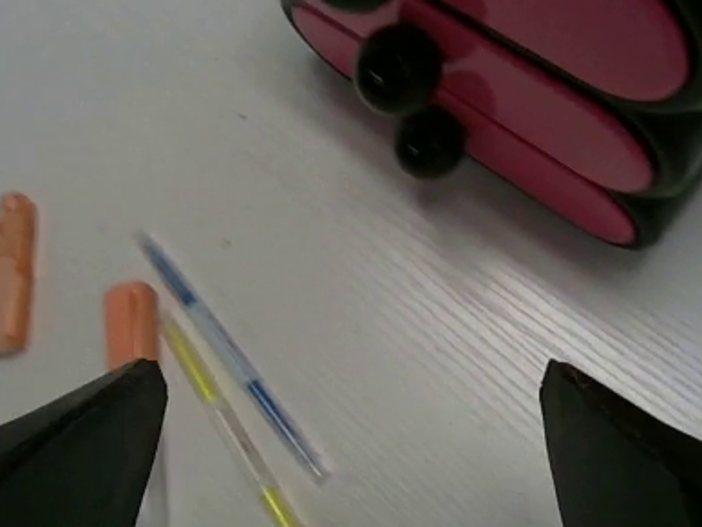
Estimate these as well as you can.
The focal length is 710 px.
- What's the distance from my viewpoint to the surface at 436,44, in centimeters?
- roughly 23.5 centimeters
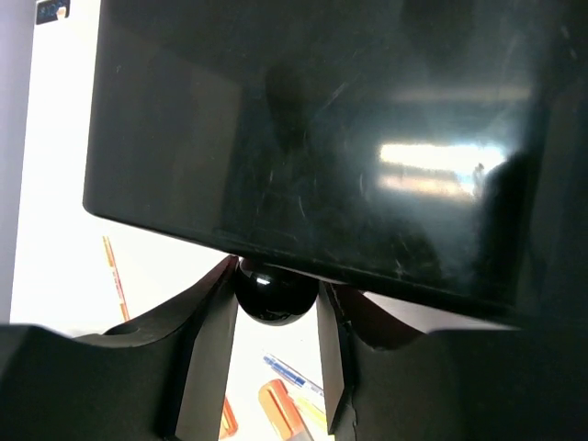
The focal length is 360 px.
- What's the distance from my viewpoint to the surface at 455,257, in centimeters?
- roughly 7.0 centimeters
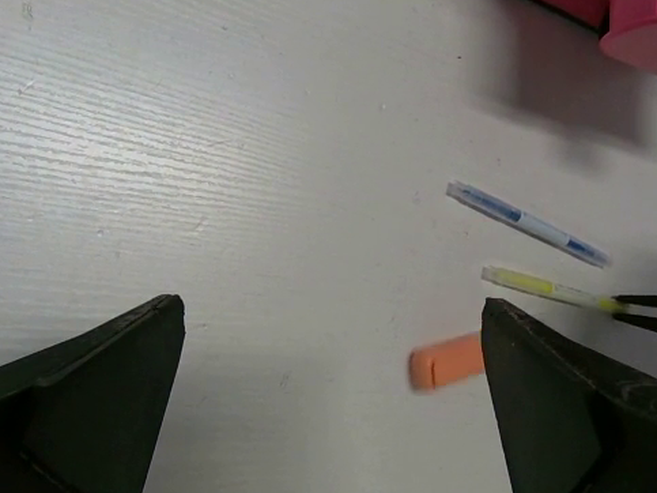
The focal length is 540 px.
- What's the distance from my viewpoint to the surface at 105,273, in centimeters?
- roughly 22.3 centimeters
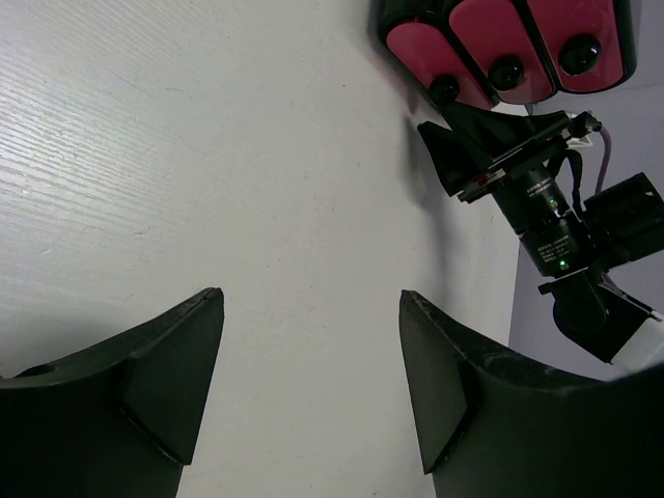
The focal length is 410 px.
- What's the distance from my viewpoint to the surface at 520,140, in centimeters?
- roughly 39.0 centimeters
